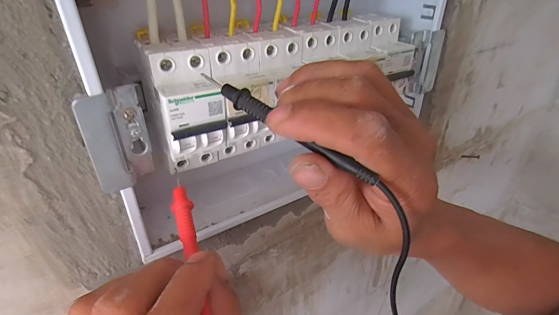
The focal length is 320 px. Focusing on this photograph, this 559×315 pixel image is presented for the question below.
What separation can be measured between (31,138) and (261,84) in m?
0.127

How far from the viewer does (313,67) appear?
0.591 feet

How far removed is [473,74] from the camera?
1.209 feet

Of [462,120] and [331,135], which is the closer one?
[331,135]

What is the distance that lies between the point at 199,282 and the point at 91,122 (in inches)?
3.85

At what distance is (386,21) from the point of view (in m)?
0.280

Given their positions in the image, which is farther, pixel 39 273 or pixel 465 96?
pixel 465 96

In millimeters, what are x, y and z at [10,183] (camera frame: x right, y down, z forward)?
(-136, 13, 162)

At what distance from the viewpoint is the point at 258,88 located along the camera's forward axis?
0.209 meters

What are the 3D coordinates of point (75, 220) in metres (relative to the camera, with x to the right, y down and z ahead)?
(-0.121, 0.037, 0.190)

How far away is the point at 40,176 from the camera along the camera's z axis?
0.554ft

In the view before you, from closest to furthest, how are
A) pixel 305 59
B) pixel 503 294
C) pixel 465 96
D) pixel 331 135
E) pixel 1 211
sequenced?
pixel 331 135, pixel 1 211, pixel 305 59, pixel 503 294, pixel 465 96

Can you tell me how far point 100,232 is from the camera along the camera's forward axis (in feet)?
0.664

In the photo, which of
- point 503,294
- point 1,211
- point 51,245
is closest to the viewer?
point 1,211

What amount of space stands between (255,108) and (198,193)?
14.1 cm

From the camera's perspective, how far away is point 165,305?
0.138 m

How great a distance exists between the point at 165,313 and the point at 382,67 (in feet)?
0.767

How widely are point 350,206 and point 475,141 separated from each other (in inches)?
14.91

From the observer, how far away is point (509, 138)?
1.771 ft

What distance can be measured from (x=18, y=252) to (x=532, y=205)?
0.809 metres

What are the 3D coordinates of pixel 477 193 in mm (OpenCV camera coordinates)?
(344, 62, 558)

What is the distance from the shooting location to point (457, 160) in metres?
0.450

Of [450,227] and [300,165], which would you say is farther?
[450,227]
